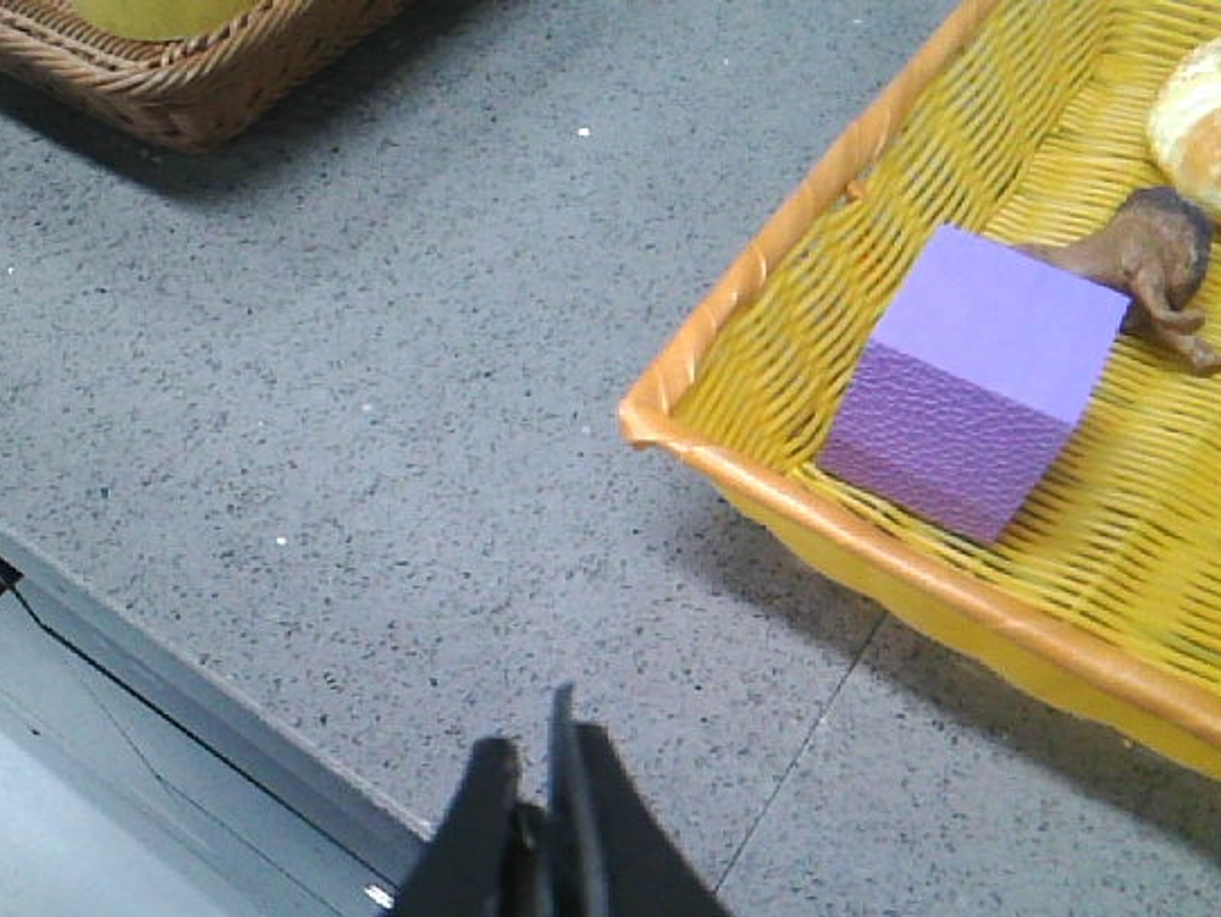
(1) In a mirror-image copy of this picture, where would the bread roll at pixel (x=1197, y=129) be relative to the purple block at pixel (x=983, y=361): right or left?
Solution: left
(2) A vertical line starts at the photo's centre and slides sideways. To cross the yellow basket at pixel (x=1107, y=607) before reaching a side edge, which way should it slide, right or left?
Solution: right
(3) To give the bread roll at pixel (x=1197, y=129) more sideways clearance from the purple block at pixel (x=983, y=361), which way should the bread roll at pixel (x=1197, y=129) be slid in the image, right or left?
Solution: right
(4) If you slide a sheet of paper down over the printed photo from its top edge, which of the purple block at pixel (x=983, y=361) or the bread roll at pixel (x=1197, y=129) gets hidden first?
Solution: the bread roll
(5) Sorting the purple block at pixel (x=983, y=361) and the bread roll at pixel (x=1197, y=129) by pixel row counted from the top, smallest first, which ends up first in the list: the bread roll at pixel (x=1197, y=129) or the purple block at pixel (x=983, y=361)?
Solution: the bread roll
